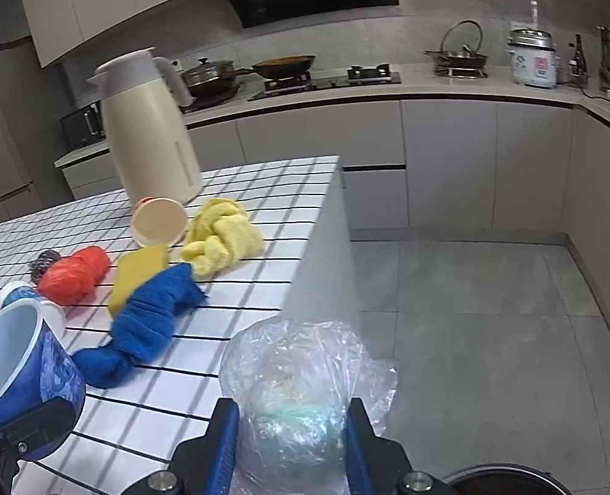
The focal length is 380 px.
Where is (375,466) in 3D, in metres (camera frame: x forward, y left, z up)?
(0.078, -0.018, -0.052)

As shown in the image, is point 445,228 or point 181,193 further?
point 445,228

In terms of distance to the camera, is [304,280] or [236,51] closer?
[304,280]

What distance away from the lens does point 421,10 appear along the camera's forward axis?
66.19 inches

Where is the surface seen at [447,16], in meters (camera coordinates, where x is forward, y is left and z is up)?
(1.664, -0.773, 1.293)

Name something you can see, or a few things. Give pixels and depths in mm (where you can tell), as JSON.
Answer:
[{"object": "dark round trash bin", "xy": [546, 487], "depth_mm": 288}, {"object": "tabletop", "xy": [258, 282], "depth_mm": 356}, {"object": "crumpled clear plastic bag", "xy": [304, 417]}]

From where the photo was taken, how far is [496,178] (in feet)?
5.23

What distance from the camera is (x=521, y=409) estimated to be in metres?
1.00

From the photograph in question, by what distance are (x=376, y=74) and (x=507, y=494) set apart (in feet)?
5.85

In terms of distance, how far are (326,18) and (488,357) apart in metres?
1.86

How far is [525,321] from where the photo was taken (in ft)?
4.31

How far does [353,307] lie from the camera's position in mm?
732

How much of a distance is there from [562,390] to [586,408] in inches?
4.60

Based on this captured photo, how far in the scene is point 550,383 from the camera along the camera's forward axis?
1.05 metres

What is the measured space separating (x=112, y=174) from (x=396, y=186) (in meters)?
1.60

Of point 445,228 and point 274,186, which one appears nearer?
point 274,186

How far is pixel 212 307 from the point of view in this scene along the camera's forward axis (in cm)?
33.5

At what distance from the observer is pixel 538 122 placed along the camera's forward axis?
1381mm
